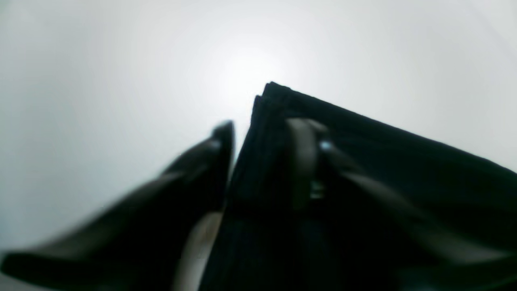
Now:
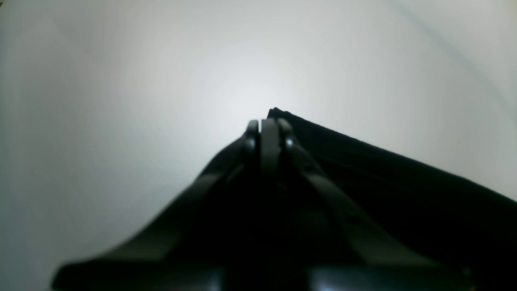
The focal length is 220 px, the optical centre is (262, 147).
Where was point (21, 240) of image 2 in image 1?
[10, 239]
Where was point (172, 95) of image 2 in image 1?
[153, 72]
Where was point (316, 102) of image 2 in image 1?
[318, 73]
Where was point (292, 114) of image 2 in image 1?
[293, 90]
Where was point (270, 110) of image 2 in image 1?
[266, 84]
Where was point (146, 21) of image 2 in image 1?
out of view
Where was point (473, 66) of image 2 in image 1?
[500, 21]
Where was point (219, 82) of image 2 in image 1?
[207, 54]
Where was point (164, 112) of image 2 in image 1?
[147, 93]
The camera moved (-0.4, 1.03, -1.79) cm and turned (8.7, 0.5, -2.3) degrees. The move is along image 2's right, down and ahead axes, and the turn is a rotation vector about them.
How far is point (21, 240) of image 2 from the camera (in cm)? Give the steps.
Same point in image 1: (10, 239)
Lens distortion: too large to triangulate
Depth by eye ≈ 14.4 cm
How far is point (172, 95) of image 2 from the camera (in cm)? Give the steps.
Same point in image 1: (153, 72)
Lens distortion: small
Corrected for the turn = (153, 72) rotated by (-8.7, -0.5, 2.3) degrees = (157, 103)
Shift in x = 157 - 172 = -15 px
Pixels from centre = 157 - 262 = -105 px
Depth = (focal length · move right - pixels from centre · move ahead) / shift = (220 · (-0.4) - (-105) · (-1.79)) / (-15) = (-88 - 187.95) / (-15) = -275.95 / (-15) = 18.4 cm
